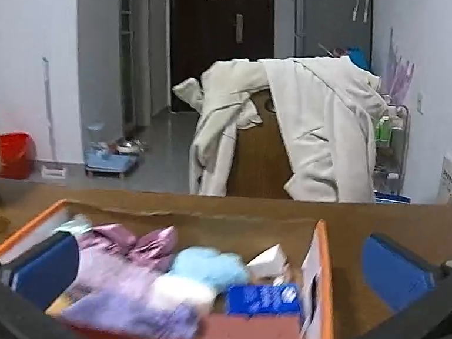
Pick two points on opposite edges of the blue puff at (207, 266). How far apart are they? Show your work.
Physical size ≈ 8.3 cm
Edge pixels: (177, 254), (245, 283)
Size in the image = √((245 − 177)² + (283 − 254)²) = 74 px
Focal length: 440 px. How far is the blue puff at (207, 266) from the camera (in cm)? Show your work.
Distance = focal length × physical size ÷ size in the image = 440 × 8.3 ÷ 74 = 49.4 cm
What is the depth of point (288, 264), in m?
0.507
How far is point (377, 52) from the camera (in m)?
2.814
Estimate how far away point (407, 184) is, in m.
2.007
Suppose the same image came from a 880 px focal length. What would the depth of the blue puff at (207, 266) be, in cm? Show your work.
Distance = focal length × physical size ÷ size in the image = 880 × 8.3 ÷ 74 = 98.7 cm
